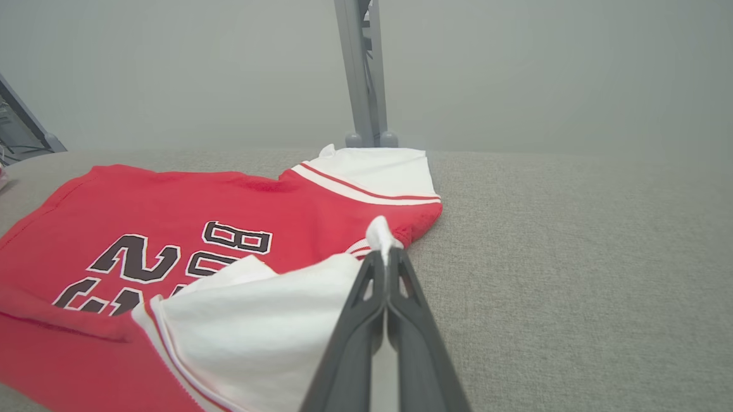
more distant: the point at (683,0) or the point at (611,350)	The point at (683,0)
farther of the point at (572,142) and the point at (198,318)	The point at (572,142)
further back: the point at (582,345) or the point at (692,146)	The point at (692,146)
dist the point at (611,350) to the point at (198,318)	0.217 m
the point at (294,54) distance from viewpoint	0.617 m
